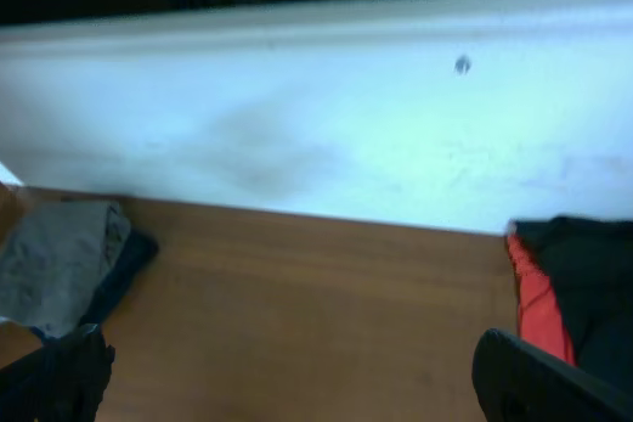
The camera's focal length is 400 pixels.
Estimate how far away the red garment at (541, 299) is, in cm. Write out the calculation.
Physical size: about 5.5 cm
Endpoints: (519, 307), (555, 295)
Size in the image = sqrt((555 - 519)^2 + (307 - 295)^2) = 38 px
Distance from the camera = focal length * physical size / size in the image = 400 * 5.5 / 38 = 57.9 cm
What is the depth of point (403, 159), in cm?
61.0
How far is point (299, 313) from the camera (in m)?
0.66
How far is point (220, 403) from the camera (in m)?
0.59
